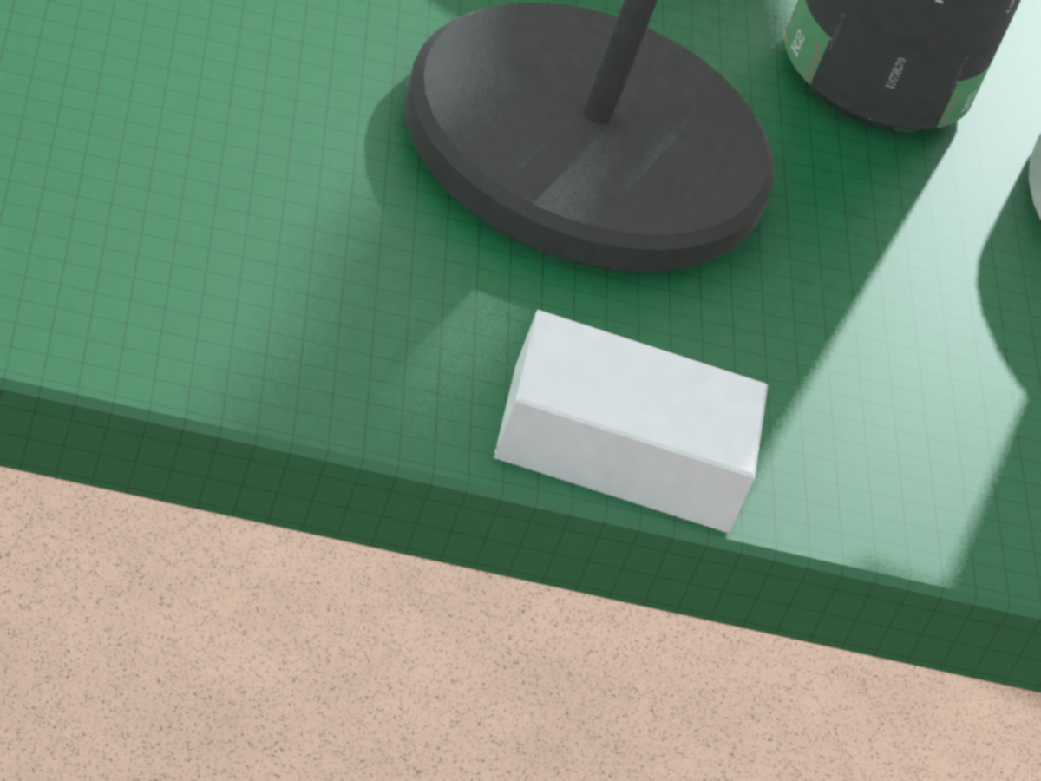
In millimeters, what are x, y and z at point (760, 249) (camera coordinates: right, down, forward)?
(69, -40, 947)

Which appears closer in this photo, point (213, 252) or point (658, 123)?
point (213, 252)

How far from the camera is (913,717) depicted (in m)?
2.212

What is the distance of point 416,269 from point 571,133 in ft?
0.235

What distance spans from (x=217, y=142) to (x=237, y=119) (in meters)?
0.013

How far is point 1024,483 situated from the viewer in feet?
2.964

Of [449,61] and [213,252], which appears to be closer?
[213,252]

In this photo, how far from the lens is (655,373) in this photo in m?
0.858

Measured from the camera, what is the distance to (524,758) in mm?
2085

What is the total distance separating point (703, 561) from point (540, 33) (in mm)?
192

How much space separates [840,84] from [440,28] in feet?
0.411

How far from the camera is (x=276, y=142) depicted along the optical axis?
3.018 feet

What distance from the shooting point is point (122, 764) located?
1.988 m

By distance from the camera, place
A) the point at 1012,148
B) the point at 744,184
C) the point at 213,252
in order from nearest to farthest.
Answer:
the point at 213,252
the point at 744,184
the point at 1012,148

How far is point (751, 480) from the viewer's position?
2.759 feet

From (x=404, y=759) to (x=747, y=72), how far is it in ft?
3.621

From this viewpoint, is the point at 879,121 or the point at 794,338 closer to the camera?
the point at 794,338

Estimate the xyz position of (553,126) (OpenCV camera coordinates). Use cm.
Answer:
(0.9, -7.5, 93.8)

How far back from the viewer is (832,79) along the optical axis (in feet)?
3.273

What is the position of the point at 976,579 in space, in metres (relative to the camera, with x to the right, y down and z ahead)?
(0.120, 0.050, 0.869)

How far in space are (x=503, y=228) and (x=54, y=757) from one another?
112.9 cm

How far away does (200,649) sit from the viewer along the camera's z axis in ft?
6.807

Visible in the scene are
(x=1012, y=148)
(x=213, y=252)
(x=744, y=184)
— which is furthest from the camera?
(x=1012, y=148)
